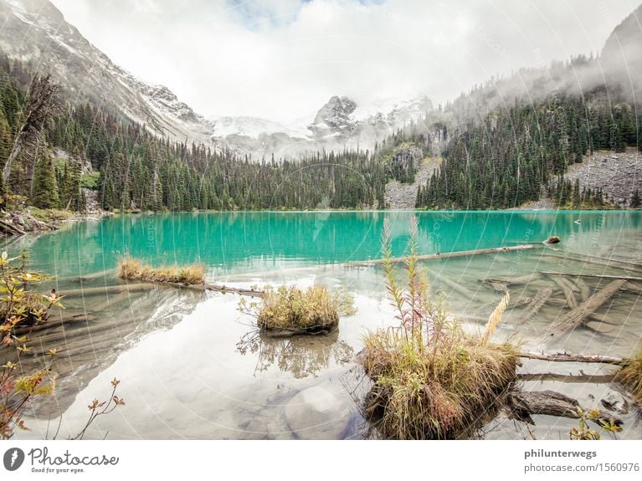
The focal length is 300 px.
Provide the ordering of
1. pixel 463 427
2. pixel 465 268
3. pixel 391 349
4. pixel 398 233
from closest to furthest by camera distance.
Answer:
pixel 463 427 → pixel 391 349 → pixel 465 268 → pixel 398 233

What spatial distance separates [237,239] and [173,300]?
17.3 meters

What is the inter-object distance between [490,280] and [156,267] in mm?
12803

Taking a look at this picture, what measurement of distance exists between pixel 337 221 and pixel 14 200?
4787 centimetres

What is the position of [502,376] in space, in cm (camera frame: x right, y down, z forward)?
(221, 165, 363)

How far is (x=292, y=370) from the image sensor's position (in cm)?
435

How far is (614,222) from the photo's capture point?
38752 millimetres

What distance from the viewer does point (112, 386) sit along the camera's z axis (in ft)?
12.4

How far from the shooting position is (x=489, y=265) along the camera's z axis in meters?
13.3

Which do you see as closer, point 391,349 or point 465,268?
point 391,349

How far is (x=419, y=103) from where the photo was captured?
95.8 feet

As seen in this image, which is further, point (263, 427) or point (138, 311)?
point (138, 311)

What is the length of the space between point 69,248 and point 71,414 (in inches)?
730

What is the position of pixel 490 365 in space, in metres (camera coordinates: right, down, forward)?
(1.99, 1.47, 3.50)

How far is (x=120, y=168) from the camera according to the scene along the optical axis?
233ft

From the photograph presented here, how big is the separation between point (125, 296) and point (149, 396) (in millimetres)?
5724

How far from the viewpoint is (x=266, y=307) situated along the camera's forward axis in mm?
5971

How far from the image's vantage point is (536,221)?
43.1m

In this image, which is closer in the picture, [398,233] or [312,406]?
[312,406]

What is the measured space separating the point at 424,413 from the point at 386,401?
0.50 m

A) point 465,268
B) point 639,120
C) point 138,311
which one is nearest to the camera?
point 138,311

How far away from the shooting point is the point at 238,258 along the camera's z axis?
15.8 metres

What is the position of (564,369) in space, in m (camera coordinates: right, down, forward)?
(3.27, 1.73, 4.00)
